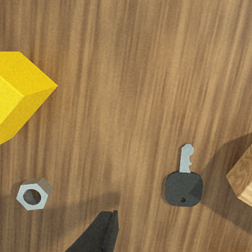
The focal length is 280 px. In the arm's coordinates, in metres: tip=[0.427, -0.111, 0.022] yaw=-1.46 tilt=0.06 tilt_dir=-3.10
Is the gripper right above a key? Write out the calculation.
Key: pixel (184, 182)
Where the gripper would land: (176, 155)
Error right in the image ~ 0.006 m
Error up in the image ~ -0.020 m
Image right, in the arm's axes = (cos(yaw), sin(yaw)) = (cos(-1.46), sin(-1.46)) = (0.111, -0.994)
Image up, in the arm's axes = (-sin(yaw), cos(yaw)) = (0.994, 0.111)
Move = error right * image right + error up * image up = 0.006 * (0.111, -0.994) + (-0.020) * (0.994, 0.111) = (-0.019, -0.008) m
Goal = tip + move = (0.427, -0.111) + (-0.019, -0.008) = (0.408, -0.119) m
Length of the move = sqrt((-0.019)**2 + (-0.008)**2) = 0.021 m
Lined up (within 0.02 m)? 0.021 >= 0.02, so no
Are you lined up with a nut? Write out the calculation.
Nut: pixel (30, 198)
Where the gripper would land: (176, 155)
Error right in the image ~ -0.104 m
Error up in the image ~ -0.030 m
Image right, in the arm's axes = (cos(yaw), sin(yaw)) = (cos(-1.46), sin(-1.46)) = (0.111, -0.994)
Image up, in the arm's axes = (-sin(yaw), cos(yaw)) = (0.994, 0.111)
Move = error right * image right + error up * image up = -0.104 * (0.111, -0.994) + (-0.030) * (0.994, 0.111) = (-0.041, 0.100) m
Goal = tip + move = (0.427, -0.111) + (-0.041, 0.100) = (0.386, -0.011) m
Length of the move = sqrt((-0.041)**2 + 0.100**2) = 0.108 m
Lined up (within 0.02 m)? 0.108 >= 0.02, so no
